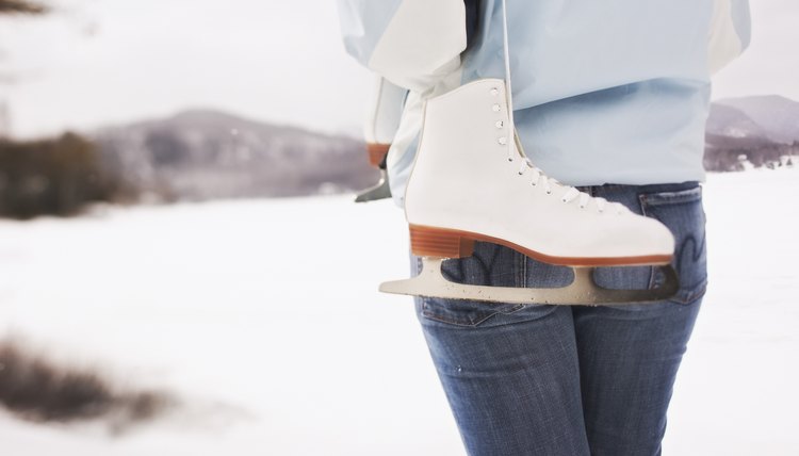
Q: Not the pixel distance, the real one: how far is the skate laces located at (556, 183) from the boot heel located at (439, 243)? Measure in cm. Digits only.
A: 13.1
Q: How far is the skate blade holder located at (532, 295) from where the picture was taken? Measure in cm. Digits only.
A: 75.4
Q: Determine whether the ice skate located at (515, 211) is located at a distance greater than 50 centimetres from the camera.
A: yes
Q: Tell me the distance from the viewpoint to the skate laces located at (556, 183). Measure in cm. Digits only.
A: 75.2
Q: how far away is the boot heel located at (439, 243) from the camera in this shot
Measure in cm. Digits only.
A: 79.0
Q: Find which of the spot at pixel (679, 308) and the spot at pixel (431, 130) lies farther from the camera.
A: spot at pixel (679, 308)
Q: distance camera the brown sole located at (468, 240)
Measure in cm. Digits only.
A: 80.0
